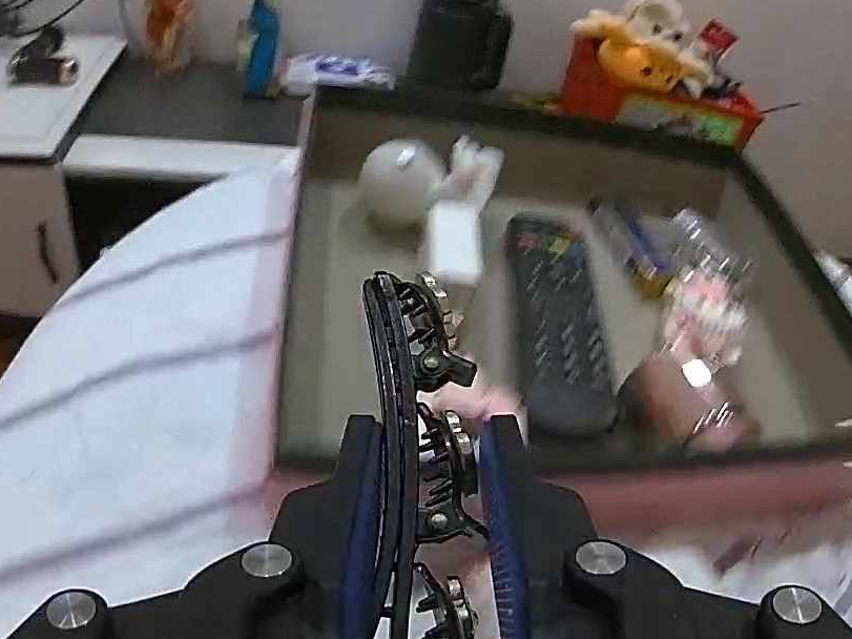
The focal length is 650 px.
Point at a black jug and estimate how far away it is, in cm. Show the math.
Pixel: (466, 25)
Edges: (417, 24), (507, 44)
Apparent span = sqrt((507 - 417)**2 + (44 - 24)**2) = 92 px
Actual span ~ 15.2 cm
Depth = focal length * actual span / apparent span = 650 * 15.2 / 92 = 107.4 cm
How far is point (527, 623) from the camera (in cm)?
6.9
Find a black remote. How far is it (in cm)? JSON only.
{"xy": [565, 382], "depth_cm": 26.7}
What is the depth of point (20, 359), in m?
0.248
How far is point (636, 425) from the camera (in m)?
0.263
